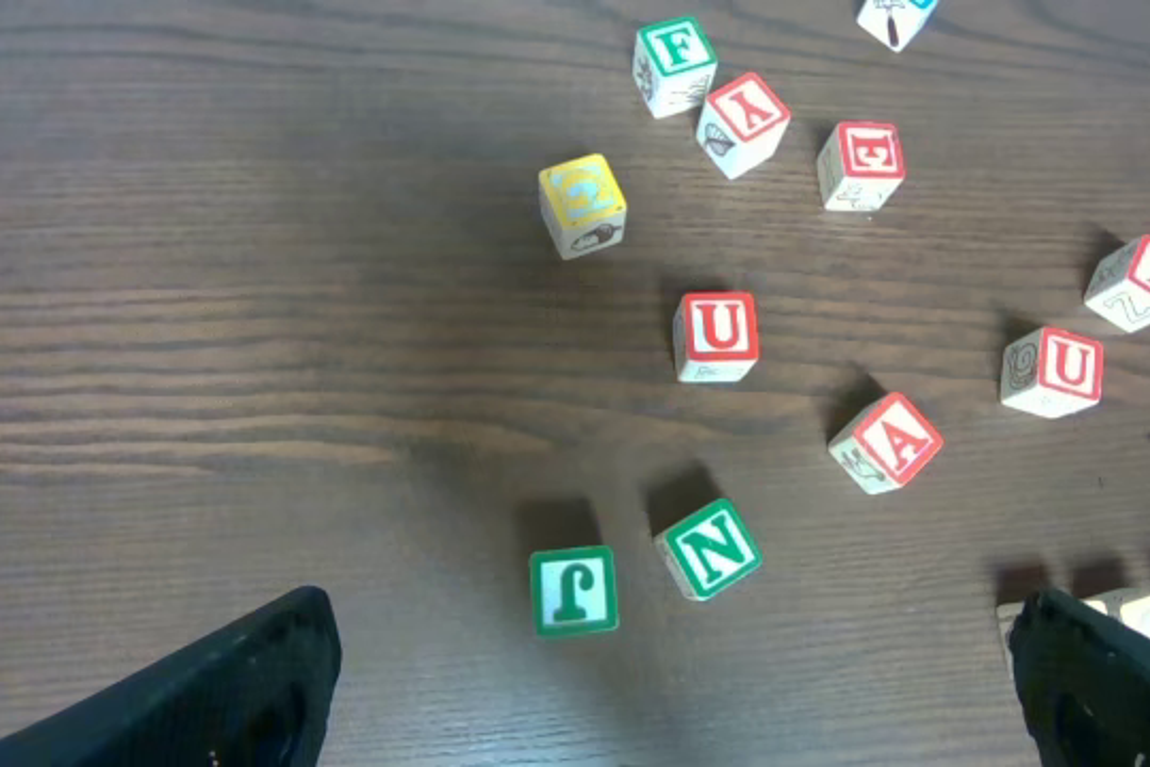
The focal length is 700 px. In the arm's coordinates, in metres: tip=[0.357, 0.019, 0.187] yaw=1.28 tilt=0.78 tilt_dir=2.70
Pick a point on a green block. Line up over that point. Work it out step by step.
Green block: at (571, 572)
Going straight down, the gripper lands at: (598, 617)
Offset right in the image: about -0.010 m
Offset up in the image: about 0.017 m
Image right, in the arm's axes = (cos(yaw), sin(yaw)) = (cos(1.28), sin(1.28)) = (0.287, 0.958)
Image up, in the arm's axes = (-sin(yaw), cos(yaw)) = (-0.958, 0.287)
Move = offset right * image right + offset up * image up = -0.010 * (0.287, 0.958) + 0.017 * (-0.958, 0.287) = (-0.019, -0.005) m
Goal = tip + move = (0.357, 0.019) + (-0.019, -0.005) = (0.338, 0.014) m
Length of the move = sqrt((-0.019)^2 + (-0.005)^2) = 0.01965 m
Lined up before moving (within 0.02 m)? 0.01965 < 0.02, so yes
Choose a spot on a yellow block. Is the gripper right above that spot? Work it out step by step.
Yellow block: at (582, 190)
Going straight down, the gripper lands at: (598, 617)
Offset right in the image: about -0.013 m
Offset up in the image: about 0.173 m
Image right, in the arm's axes = (cos(yaw), sin(yaw)) = (cos(1.28), sin(1.28)) = (0.287, 0.958)
Image up, in the arm's axes = (-sin(yaw), cos(yaw)) = (-0.958, 0.287)
Move = offset right * image right + offset up * image up = -0.013 * (0.287, 0.958) + 0.173 * (-0.958, 0.287) = (-0.169, 0.037) m
Goal = tip + move = (0.357, 0.019) + (-0.169, 0.037) = (0.188, 0.056) m
Length of the move = sqrt((-0.169)^2 + 0.037^2) = 0.173 m
Lined up (within 0.02 m)? 0.173 >= 0.02, so no
